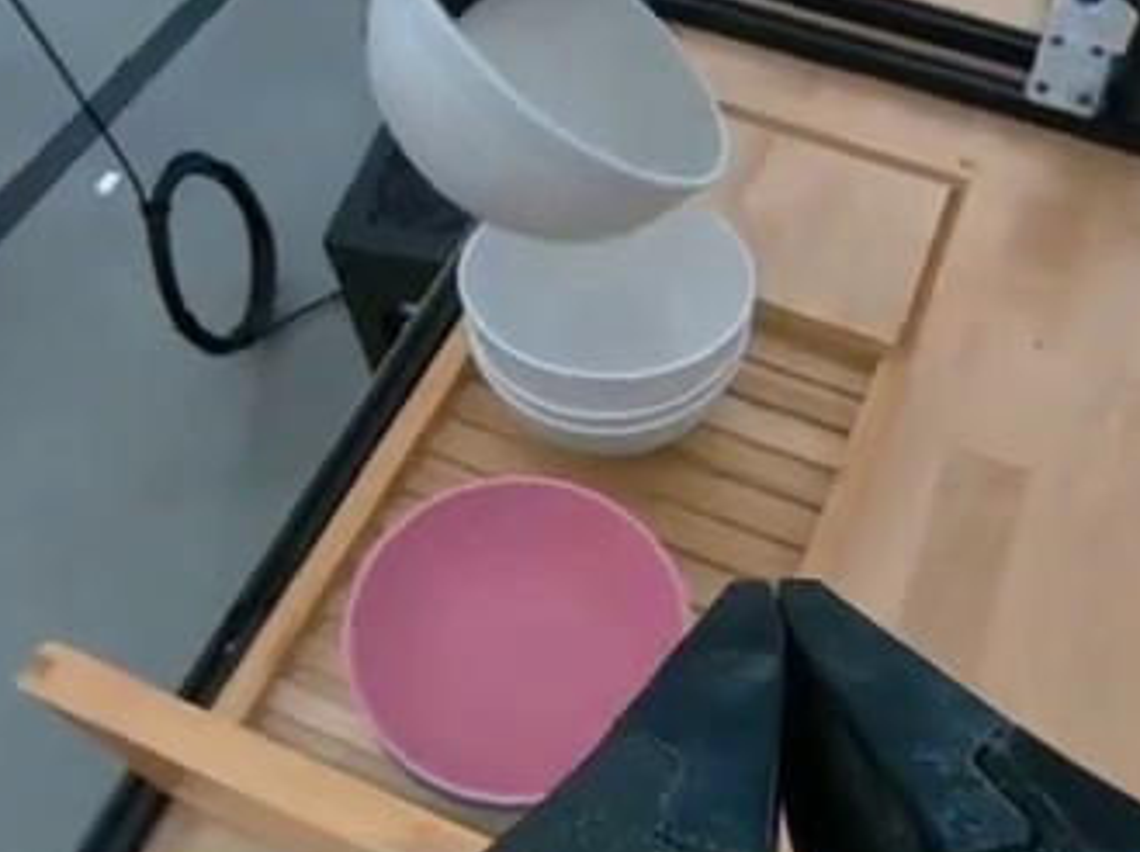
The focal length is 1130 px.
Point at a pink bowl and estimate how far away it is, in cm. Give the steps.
Pixel: (518, 621)
Edge pixels: (385, 745), (620, 510)
Size in the image = √((620 − 385)² + (745 − 510)²) = 332 px
Actual size ≈ 14.9 cm
Depth = focal length × actual size ÷ size in the image = 1130 × 14.9 ÷ 332 = 50.7 cm
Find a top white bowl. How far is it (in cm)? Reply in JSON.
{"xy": [556, 50], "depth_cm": 47.2}
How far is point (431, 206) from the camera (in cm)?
109.9
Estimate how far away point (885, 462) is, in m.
0.651
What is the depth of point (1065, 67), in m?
0.795
